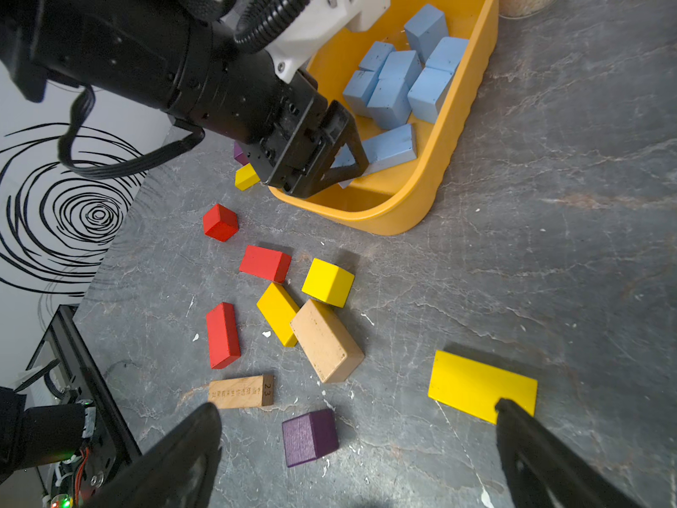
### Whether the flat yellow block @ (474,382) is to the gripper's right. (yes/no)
yes

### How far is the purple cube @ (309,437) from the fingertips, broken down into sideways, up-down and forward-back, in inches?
left by 1.4, then down by 4.6, then forward by 2.6

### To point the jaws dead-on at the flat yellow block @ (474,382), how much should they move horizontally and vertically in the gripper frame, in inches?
right by 2.9, then down by 2.4

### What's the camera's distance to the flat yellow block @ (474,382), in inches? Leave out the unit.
7.1

